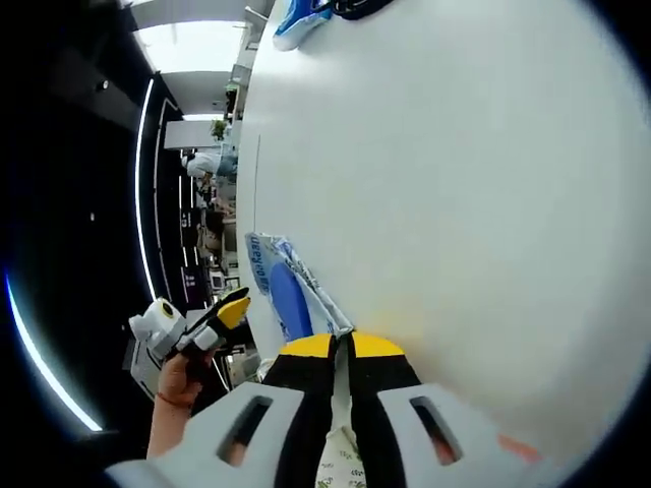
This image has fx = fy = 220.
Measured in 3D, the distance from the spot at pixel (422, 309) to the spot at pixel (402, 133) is 7 cm.
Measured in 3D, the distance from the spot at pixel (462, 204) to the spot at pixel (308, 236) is 13 cm.
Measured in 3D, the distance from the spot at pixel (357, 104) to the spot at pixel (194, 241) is 354 cm.
